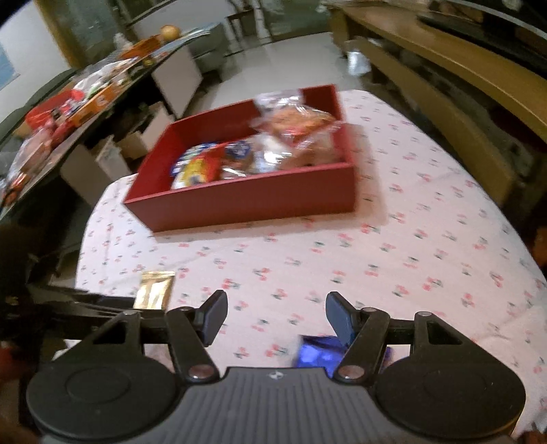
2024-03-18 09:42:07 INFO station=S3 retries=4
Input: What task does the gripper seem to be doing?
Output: It seems to be picking up a small dark blue item, perhaps to put it with the packets in the red box.
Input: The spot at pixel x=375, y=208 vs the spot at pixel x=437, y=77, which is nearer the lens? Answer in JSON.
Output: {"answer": "spot at pixel x=375, y=208"}
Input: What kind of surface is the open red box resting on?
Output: It rests on a table covered with a white cloth with a purple floral pattern.
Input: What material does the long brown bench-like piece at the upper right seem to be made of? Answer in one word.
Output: Wood
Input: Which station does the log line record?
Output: The log line records station S3.
